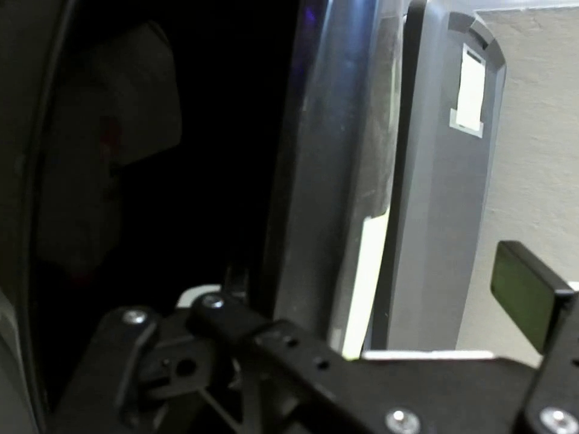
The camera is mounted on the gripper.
Between pixel (569, 375) and pixel (519, 276), the one closer to the camera is pixel (569, 375).
In camera coordinates, pixel (92, 383) has a depth of 0.09 m.
The picture puts pixel (429, 42) at a depth of 0.41 m.
Pixel (409, 148) and pixel (167, 387) differ in depth, and the closer of them is pixel (167, 387).
Measured from the camera, pixel (407, 361) is 0.10 m away.
Measured in 3D, the distance from pixel (92, 383) to pixel (429, 42) is 0.41 m.
